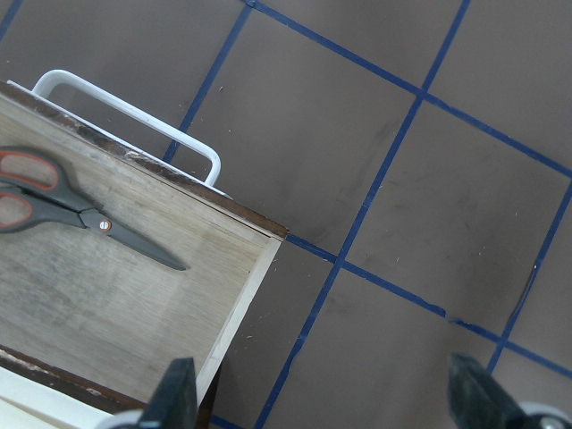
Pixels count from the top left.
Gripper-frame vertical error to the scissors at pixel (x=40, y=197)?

Up by 53 millimetres

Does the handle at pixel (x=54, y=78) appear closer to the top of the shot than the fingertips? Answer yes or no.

Yes

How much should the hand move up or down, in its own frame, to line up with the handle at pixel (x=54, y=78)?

Up by 152 millimetres

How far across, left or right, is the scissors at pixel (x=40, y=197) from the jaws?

Left by 233 millimetres

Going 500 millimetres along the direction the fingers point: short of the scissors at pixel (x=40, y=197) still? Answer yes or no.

No

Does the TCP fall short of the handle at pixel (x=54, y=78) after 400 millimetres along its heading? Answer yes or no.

No

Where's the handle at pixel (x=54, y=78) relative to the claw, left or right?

Left

